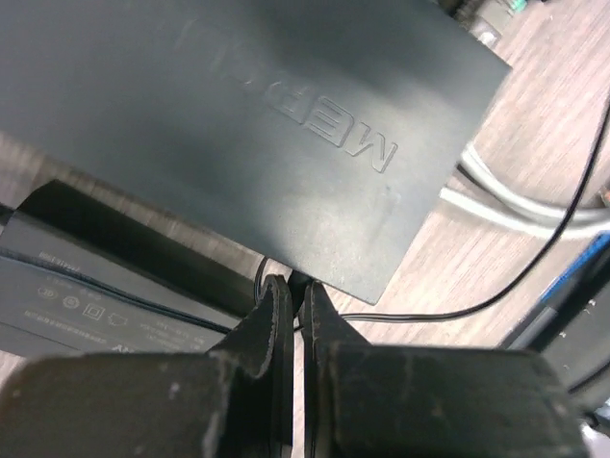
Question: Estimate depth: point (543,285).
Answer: approx. 0.238 m

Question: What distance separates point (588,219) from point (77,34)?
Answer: approx. 0.261 m

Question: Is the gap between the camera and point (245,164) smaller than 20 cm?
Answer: yes

